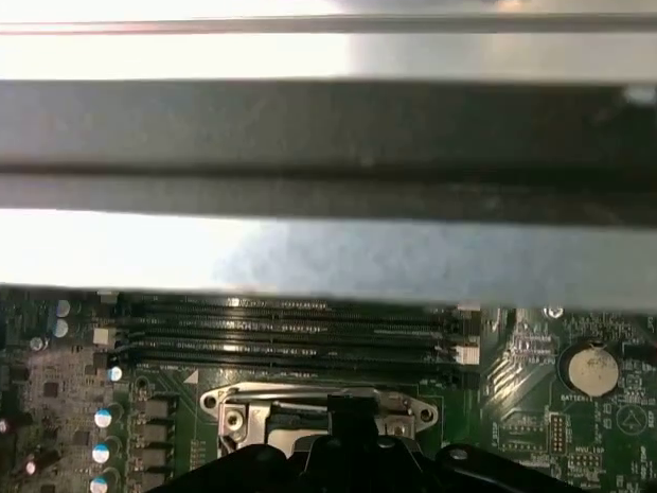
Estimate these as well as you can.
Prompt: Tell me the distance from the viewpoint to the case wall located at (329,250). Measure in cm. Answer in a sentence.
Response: Measured from the camera, the case wall located at (329,250) is 3.6 centimeters away.

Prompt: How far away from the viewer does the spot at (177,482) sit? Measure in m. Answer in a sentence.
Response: Measured from the camera, the spot at (177,482) is 0.091 meters away.

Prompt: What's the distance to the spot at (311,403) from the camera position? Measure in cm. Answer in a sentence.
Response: The distance from the camera to the spot at (311,403) is 18.0 centimeters.

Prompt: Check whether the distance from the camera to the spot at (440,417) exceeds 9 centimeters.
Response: yes

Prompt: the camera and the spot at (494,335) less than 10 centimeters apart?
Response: no

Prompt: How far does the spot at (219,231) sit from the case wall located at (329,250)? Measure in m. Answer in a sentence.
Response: The segment joining the case wall located at (329,250) and the spot at (219,231) has a length of 0.010 meters.

